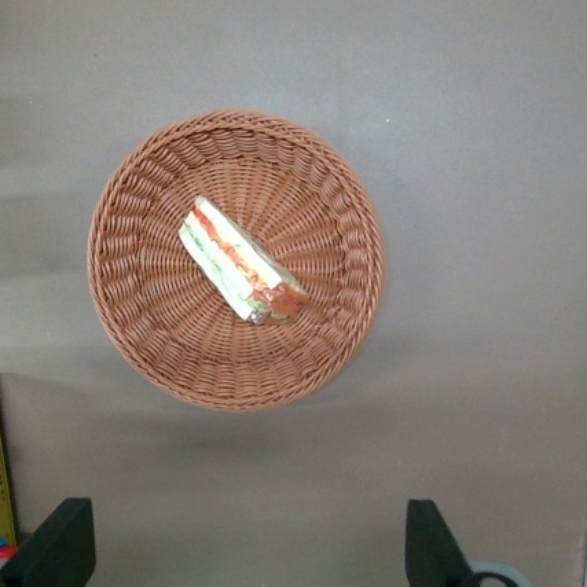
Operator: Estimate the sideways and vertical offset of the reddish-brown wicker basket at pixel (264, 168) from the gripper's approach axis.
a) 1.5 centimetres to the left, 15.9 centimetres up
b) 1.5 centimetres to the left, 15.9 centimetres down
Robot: a
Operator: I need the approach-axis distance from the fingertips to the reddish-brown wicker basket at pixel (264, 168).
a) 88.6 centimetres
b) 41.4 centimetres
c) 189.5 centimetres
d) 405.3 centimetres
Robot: b
